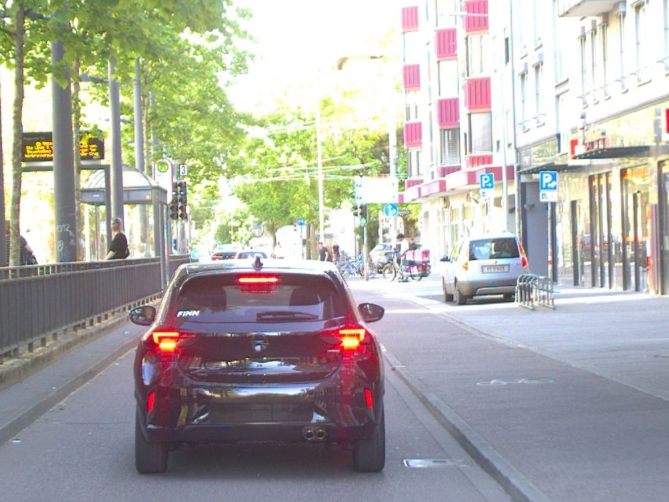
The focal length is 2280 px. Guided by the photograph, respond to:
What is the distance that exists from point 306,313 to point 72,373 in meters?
11.4

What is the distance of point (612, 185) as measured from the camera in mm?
60312

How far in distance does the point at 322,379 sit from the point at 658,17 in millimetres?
39412

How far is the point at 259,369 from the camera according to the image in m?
14.6

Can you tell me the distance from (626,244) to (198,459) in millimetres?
44884

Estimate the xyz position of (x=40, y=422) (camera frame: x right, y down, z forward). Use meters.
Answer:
(-2.44, 1.41, 18.90)

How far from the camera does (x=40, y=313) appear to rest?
24.7 m

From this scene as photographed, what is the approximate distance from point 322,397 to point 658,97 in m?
39.4

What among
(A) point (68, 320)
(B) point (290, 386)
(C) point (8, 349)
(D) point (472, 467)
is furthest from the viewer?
(A) point (68, 320)

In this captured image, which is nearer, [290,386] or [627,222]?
[290,386]

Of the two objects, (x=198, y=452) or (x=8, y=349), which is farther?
(x=8, y=349)

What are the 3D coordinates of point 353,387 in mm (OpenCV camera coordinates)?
(122, 863, 14564)

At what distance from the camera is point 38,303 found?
80.2ft

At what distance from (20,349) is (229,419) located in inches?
345

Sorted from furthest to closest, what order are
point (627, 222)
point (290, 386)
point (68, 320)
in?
point (627, 222) > point (68, 320) > point (290, 386)

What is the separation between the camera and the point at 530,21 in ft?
249

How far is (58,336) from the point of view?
26503mm

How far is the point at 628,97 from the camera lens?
188 feet

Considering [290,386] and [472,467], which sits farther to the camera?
[472,467]

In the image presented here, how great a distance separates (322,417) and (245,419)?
0.49 m

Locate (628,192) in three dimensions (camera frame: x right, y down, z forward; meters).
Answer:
(7.40, -1.46, 57.70)

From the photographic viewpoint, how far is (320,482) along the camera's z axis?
1543cm

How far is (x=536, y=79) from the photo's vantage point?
74241 mm
